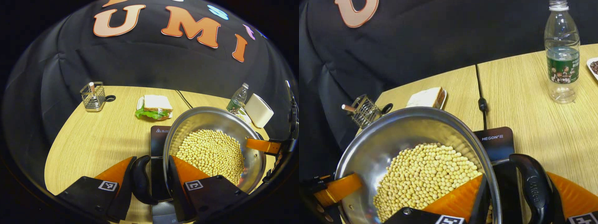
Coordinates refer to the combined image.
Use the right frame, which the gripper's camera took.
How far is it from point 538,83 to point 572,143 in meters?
0.19

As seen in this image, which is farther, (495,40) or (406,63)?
(406,63)

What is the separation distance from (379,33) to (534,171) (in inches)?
27.16

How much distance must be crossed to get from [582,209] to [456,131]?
0.482 feet

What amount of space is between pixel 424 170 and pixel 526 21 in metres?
0.54

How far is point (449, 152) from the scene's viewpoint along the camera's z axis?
0.734 feet

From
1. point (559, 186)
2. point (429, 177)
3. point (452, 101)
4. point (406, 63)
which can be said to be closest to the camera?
point (559, 186)

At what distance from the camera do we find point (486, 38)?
49.9 cm

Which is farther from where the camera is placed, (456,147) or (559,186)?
(456,147)

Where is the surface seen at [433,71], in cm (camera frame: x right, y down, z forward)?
(-6.9, -17.5, 64.7)

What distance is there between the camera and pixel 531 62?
0.41 meters

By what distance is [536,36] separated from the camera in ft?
1.50

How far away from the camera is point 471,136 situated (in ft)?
0.51

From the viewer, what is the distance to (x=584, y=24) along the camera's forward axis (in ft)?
1.18

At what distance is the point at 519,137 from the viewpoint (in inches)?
10.44

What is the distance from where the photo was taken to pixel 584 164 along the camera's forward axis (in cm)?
16.9

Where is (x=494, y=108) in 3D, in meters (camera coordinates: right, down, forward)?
(0.097, -0.007, 0.341)
